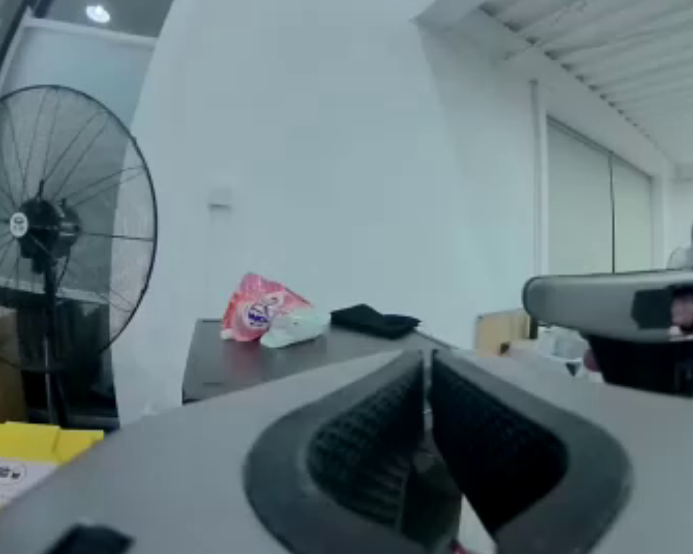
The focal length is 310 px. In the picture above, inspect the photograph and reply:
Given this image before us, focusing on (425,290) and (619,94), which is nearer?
(425,290)

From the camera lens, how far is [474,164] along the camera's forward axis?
1650 mm

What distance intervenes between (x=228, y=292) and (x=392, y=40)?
1.476 meters

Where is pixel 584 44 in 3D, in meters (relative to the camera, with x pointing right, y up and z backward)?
(1.714, 1.661, -1.411)

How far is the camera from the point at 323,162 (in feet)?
4.337

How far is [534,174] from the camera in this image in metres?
1.893

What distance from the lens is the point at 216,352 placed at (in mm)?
717

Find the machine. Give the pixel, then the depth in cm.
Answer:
(265, 358), 70.8 cm

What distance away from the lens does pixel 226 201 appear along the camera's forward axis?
3.960 feet

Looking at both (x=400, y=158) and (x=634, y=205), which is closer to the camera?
(x=400, y=158)

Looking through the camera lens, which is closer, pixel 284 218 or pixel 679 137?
pixel 284 218

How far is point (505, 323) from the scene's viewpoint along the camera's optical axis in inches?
70.82

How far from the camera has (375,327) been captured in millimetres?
938

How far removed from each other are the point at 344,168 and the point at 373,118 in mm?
302

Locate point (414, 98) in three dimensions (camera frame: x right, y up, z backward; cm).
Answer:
(33.7, 94.5, -143.6)

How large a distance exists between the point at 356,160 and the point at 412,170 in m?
0.317

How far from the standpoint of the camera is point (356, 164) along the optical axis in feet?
4.522

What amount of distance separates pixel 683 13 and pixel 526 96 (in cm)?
131.2
